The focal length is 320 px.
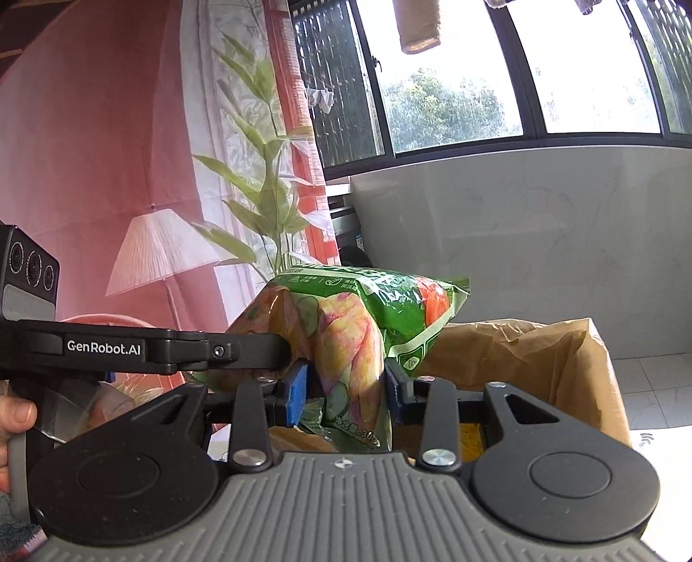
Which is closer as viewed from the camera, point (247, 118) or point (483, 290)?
point (247, 118)

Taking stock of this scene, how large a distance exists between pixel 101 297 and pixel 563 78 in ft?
5.875

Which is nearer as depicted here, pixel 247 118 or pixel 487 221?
pixel 247 118

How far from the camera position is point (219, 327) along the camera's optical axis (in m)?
0.604

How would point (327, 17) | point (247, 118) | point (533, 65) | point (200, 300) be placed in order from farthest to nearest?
point (327, 17) → point (533, 65) → point (247, 118) → point (200, 300)

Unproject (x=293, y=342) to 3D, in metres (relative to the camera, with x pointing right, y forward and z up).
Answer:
(-0.023, 0.147, -0.026)

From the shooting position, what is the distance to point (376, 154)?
5.182 feet

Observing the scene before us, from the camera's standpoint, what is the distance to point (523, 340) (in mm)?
284

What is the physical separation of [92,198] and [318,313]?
1.625 feet

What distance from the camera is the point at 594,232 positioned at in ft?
3.443

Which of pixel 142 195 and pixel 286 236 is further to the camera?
pixel 286 236

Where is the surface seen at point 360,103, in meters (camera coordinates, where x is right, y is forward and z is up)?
(0.087, 1.543, 0.980)

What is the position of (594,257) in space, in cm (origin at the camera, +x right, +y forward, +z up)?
(107.8, 107.9, 12.1)

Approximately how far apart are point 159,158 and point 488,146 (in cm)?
131.6

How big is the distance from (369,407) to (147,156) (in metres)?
0.570

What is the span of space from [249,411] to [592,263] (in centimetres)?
150.1

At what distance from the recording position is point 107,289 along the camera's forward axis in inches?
16.58

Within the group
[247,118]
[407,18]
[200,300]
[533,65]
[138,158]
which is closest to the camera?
[138,158]

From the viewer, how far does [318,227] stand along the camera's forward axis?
83.3 cm

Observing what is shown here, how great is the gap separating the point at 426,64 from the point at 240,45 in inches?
42.06

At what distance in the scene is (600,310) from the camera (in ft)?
3.684

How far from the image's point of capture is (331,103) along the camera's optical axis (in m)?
1.532

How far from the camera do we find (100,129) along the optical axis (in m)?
0.382
